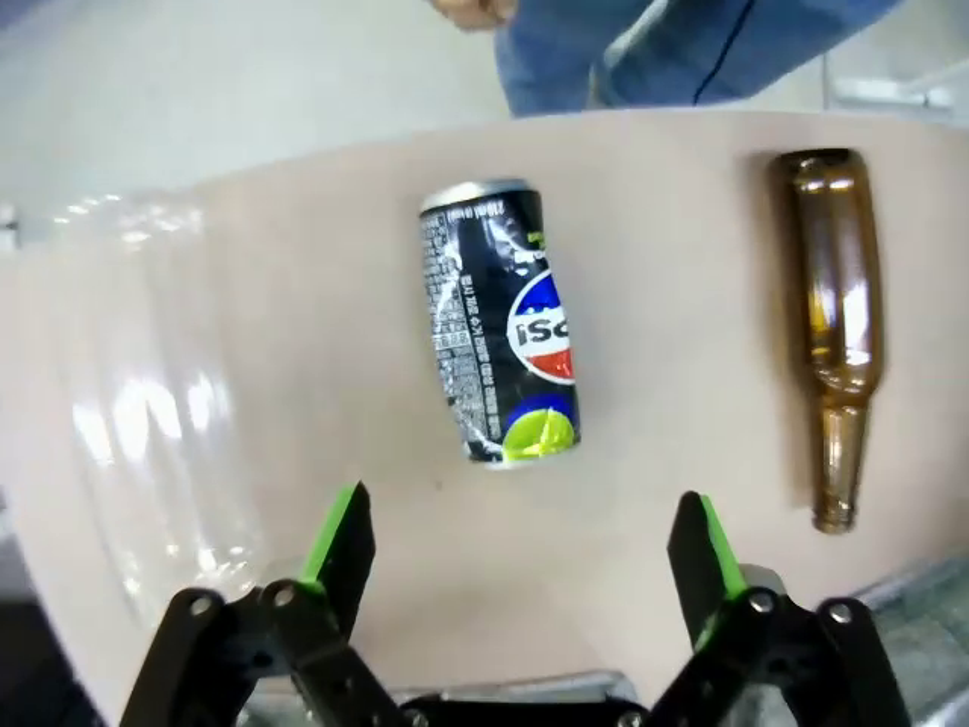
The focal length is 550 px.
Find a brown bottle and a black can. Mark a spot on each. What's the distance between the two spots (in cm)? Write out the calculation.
Brown bottle: at (825, 180), depth ≈ 20.3 cm
Black can: at (500, 326), depth ≈ 21.6 cm
Offset in the image plane ≈ 16.2 cm
Depth offset = 21.6 − 20.3 = 1.3 cm
Distance = √(offset in the image plane² + depth offset²) = √(16.2² + 1.3²) = 16.3 cm
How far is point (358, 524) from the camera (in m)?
0.134
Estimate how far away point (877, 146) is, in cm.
24.2
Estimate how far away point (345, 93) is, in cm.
100.8
